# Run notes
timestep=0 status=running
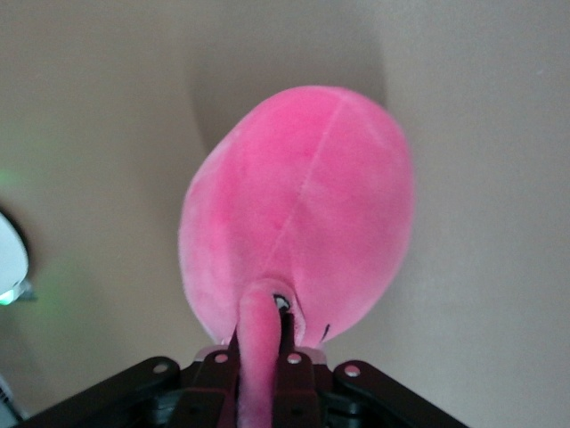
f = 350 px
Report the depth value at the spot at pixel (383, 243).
about 20.2 cm
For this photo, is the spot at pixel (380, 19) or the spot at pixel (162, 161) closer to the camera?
the spot at pixel (380, 19)
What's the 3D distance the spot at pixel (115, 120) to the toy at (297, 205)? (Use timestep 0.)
about 21.8 cm
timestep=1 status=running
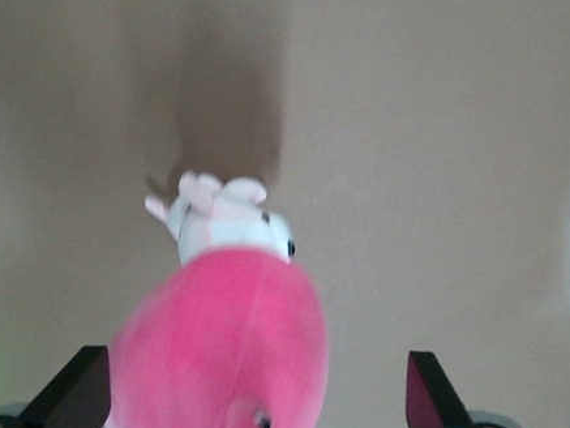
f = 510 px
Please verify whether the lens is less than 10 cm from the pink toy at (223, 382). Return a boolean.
false
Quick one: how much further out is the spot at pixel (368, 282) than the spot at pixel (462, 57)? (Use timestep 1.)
about 12.5 cm
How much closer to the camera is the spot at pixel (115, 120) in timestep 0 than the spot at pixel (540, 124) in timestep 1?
25.0 cm
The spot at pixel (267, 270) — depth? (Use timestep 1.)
about 28.9 cm
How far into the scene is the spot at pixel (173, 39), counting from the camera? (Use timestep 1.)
about 53.0 cm
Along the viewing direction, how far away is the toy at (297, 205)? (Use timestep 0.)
about 18.1 cm
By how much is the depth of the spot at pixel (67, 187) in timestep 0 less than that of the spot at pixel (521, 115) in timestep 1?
19.6 cm
